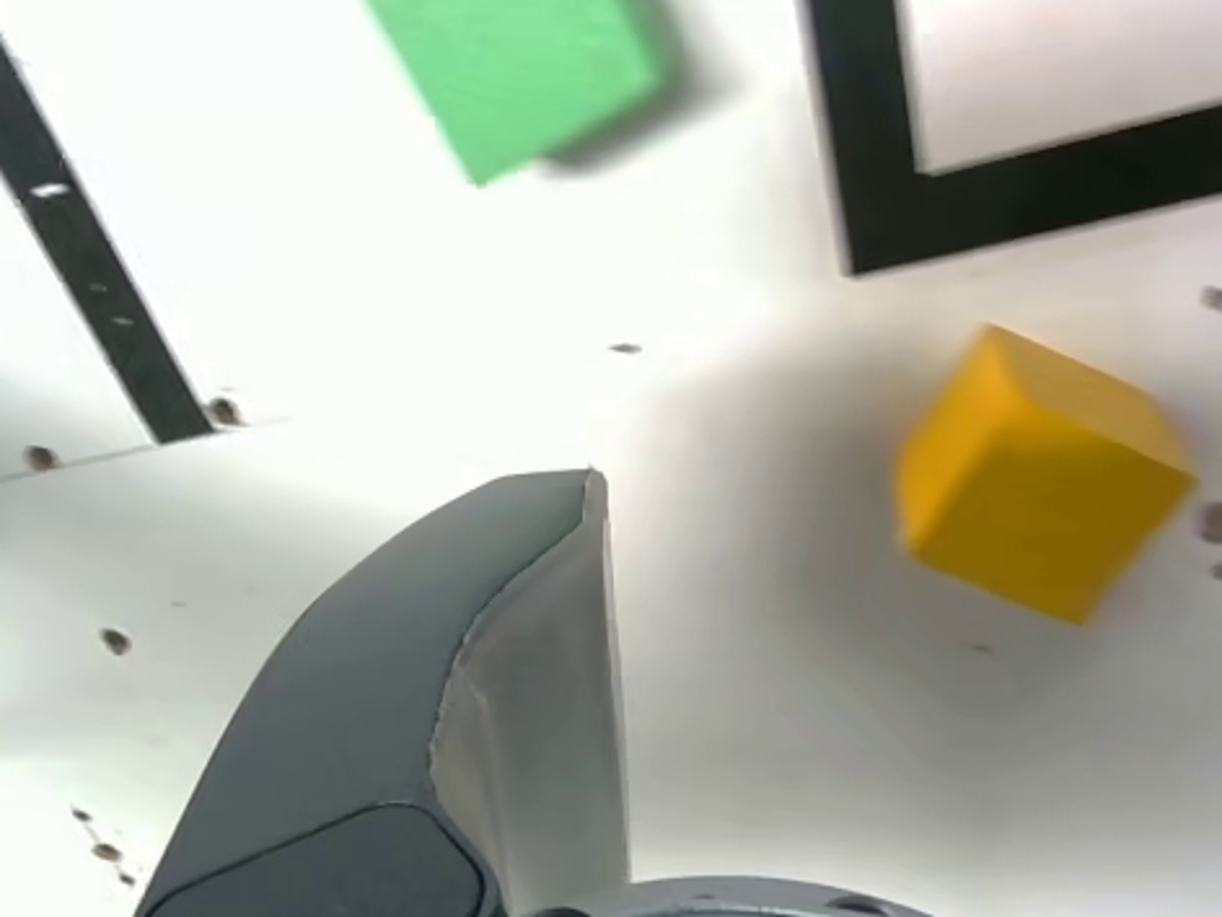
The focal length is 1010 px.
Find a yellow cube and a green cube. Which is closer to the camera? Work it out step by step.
Yellow cube: at (1042, 470), depth ≈ 19.6 cm
Green cube: at (529, 47), depth ≈ 17.0 cm
Comparison: 17.0 < 19.6
Closer: green cube
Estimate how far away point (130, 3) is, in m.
0.216
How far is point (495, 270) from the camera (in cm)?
23.5
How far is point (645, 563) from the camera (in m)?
0.275
